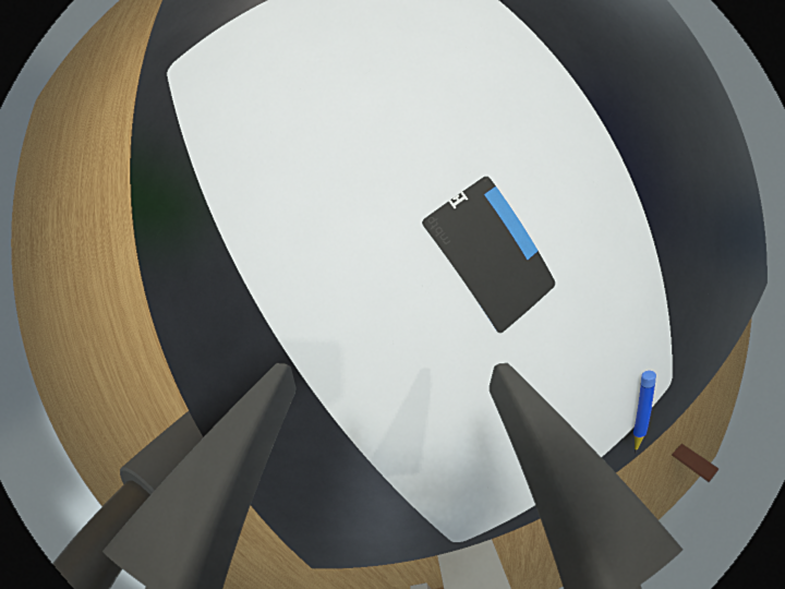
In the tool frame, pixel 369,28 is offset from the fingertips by 0.7 in to the left, 8.0 in up and 4.7 in forward.
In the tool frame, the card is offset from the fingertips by 2.4 in to the right, 1.3 in up and 2.9 in forward.
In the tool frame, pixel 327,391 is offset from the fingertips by 1.6 in to the left, 2.0 in down and 1.9 in forward.
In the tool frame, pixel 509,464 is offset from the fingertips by 3.8 in to the right, 5.0 in down and 1.3 in forward.
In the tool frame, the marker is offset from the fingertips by 9.7 in to the right, 3.8 in down and 1.3 in forward.
